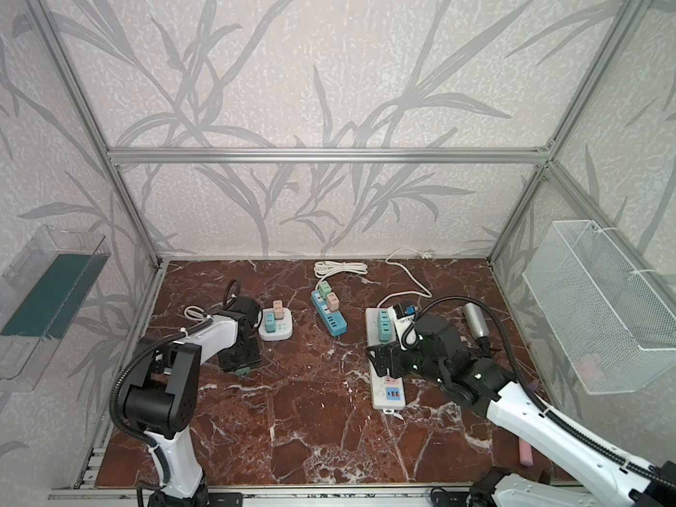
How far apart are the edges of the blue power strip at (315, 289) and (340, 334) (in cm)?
16.7
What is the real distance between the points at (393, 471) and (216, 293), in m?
0.730
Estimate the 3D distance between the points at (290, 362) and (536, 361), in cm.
72.4
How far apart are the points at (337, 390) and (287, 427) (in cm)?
16.0
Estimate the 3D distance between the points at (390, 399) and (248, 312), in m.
0.418
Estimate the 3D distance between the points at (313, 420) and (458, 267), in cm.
73.8
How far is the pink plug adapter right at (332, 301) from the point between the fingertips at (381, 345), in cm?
26.9
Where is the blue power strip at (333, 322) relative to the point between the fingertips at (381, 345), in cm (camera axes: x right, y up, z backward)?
-9.3, 3.2, -24.3
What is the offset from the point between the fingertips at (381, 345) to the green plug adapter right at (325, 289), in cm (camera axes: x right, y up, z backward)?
-11.6, 12.9, -26.5
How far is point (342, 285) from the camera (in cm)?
117.6
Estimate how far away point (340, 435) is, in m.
0.867
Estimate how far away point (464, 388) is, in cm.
55.8
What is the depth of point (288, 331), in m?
1.034
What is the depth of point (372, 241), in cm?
124.9
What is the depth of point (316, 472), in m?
0.812
